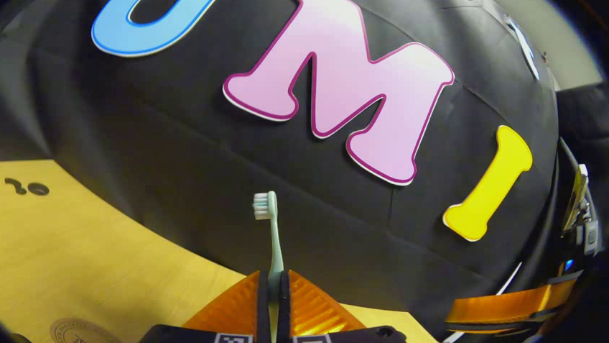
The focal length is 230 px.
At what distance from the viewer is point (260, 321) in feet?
0.26

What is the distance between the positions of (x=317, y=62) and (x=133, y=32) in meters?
0.35

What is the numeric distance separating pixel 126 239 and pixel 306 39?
1.674ft

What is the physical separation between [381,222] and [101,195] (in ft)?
1.94

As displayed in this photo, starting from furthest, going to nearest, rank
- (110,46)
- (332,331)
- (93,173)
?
(93,173) > (110,46) > (332,331)

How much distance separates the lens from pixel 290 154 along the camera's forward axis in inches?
14.24

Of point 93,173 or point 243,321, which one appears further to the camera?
point 93,173

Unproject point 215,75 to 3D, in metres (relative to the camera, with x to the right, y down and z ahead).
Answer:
(-0.135, -0.174, 0.314)

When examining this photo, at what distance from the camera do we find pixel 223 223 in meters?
0.39

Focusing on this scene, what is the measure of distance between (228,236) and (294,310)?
1.106ft

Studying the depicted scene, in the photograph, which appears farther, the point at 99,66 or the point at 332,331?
the point at 99,66

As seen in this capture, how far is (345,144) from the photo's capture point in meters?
0.36

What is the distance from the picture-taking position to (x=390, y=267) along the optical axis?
42.8cm

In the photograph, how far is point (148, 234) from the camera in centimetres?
37.3

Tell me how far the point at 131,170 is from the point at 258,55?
1.080ft

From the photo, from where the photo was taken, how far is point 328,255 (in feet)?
1.34

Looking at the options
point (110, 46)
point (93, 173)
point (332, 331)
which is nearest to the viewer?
point (332, 331)

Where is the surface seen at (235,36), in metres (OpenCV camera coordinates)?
(-0.103, -0.250, 0.300)

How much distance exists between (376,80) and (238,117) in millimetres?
239

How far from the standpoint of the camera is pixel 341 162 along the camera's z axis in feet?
1.22

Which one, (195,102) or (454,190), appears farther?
(454,190)

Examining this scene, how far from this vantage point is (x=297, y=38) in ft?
1.03

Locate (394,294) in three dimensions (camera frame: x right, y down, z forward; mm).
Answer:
(229, 333, 455)
